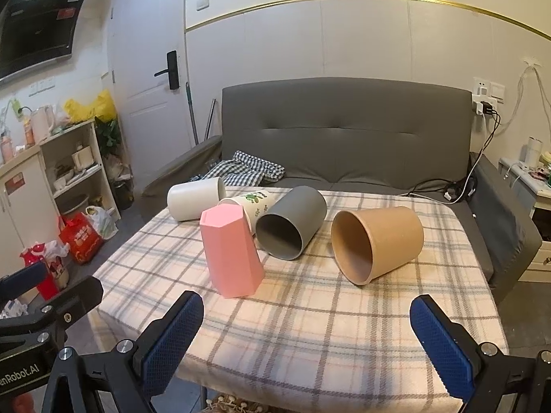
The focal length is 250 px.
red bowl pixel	not in this picture
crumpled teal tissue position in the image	not in the image
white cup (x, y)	193,197
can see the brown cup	yes
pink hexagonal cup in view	yes
